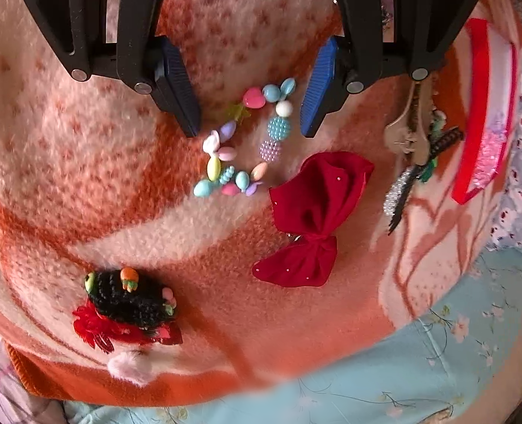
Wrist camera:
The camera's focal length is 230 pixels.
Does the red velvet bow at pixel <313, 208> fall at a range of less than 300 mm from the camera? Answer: Yes
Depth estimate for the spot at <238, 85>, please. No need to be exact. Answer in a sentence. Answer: The spot at <238, 85> appears at a camera distance of 103 mm.
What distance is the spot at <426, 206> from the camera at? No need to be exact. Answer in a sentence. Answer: The spot at <426, 206> lies at roughly 285 mm from the camera.
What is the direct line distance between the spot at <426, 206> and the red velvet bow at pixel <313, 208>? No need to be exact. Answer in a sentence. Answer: Measured in 3D, the distance from the spot at <426, 206> to the red velvet bow at pixel <313, 208> is 250 mm.
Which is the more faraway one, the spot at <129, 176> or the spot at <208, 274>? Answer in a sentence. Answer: Comparing how far the spot at <129, 176> and the spot at <208, 274> are from the camera, the farther is the spot at <208, 274>.
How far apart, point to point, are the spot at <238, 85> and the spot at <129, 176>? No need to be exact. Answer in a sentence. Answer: The 3D distance between the spot at <238, 85> and the spot at <129, 176> comes to 75 mm.
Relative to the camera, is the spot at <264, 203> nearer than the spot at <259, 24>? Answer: No
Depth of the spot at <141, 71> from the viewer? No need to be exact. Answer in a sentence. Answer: The spot at <141, 71> is at a depth of 60 mm.
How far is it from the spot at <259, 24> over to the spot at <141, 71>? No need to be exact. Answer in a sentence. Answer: A straight line from the spot at <259, 24> to the spot at <141, 71> would be 64 mm long.
